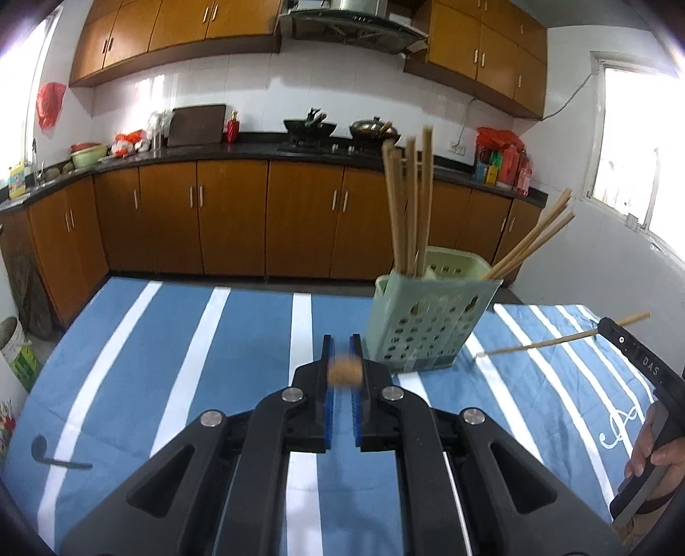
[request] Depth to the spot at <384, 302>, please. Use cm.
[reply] approx. 25.2 centimeters
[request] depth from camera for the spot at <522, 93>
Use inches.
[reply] approx. 47.0 inches
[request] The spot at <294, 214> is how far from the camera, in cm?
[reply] approx. 129.5 centimeters
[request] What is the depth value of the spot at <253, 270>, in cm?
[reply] approx. 142.8 centimeters
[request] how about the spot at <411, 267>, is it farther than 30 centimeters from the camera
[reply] no
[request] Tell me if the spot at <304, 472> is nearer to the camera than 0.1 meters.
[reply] no
